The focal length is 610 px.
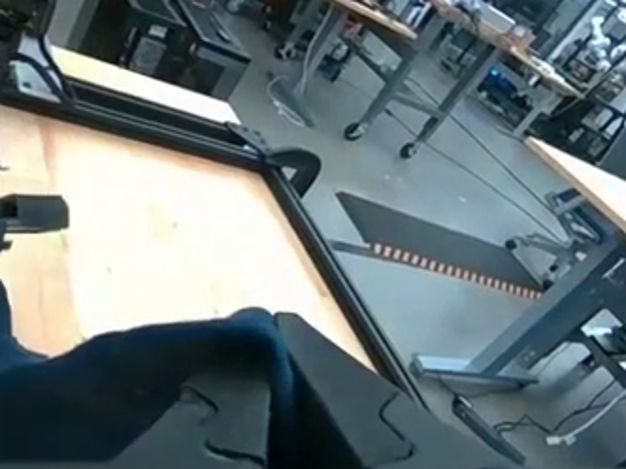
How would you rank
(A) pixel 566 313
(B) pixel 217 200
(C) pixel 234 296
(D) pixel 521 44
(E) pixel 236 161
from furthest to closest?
(D) pixel 521 44
(A) pixel 566 313
(E) pixel 236 161
(B) pixel 217 200
(C) pixel 234 296

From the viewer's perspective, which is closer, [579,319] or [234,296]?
[234,296]

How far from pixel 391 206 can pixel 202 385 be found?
343.2 centimetres

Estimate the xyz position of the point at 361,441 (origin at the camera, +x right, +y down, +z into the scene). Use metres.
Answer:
(0.005, 0.021, 0.064)

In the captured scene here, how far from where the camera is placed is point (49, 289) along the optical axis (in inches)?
17.29

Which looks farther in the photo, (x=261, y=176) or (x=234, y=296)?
(x=261, y=176)

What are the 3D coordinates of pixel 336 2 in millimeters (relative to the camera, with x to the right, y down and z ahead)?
(110, -1209, 3230)

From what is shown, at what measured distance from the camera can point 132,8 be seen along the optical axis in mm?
2172

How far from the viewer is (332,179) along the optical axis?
3.294 m

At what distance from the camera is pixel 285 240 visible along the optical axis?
0.706 metres

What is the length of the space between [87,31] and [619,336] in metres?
2.647

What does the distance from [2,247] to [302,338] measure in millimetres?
288

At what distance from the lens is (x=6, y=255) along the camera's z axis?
1.430 ft

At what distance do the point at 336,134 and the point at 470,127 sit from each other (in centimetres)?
214.0

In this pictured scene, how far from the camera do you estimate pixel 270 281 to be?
0.622 metres

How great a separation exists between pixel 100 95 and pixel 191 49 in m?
1.718

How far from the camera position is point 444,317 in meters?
2.838

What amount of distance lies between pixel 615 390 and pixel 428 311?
0.851 metres

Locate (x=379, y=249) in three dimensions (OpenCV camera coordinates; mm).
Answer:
(299, 71, 2977)

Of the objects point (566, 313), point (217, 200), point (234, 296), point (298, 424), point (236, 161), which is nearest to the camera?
point (298, 424)

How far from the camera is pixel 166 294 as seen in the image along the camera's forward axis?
1.686ft

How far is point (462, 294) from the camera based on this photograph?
10.299 ft

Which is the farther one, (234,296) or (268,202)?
(268,202)
